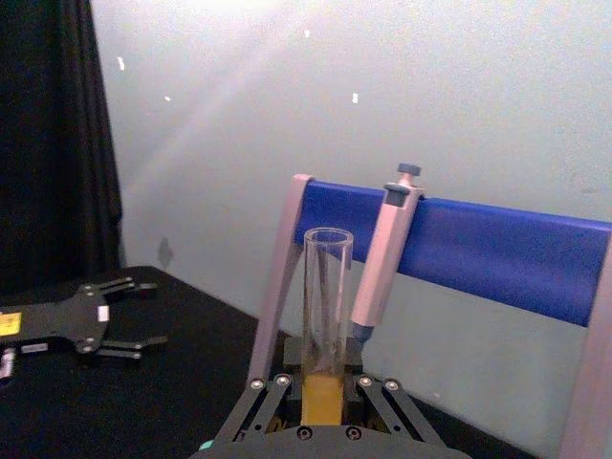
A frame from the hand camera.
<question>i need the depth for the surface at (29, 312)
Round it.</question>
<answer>About 0.35 metres from the camera.</answer>
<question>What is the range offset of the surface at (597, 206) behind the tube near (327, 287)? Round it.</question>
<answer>Looks like 0.20 metres.</answer>
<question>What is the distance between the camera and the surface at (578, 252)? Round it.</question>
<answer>0.24 metres, roughly.</answer>
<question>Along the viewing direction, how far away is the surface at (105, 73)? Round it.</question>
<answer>Roughly 0.88 metres.</answer>
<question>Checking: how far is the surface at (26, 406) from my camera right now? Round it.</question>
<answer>The depth is 0.42 metres.</answer>
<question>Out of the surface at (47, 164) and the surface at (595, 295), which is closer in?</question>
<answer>That would be the surface at (595, 295).</answer>
